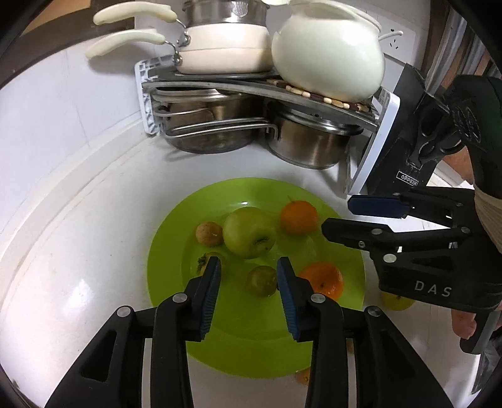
Question: I'm about to grab the large green apple. How wide is it? Round it.
Answer: roughly 5 cm

Question: Compare the depth of the corner rack and the small brown fruit seen at 209,234. Which is farther?
Answer: The corner rack lies farther out.

Question: Compute the depth of the lime green plate in camera coordinates. Round it.
Answer: Roughly 18 cm from the viewpoint.

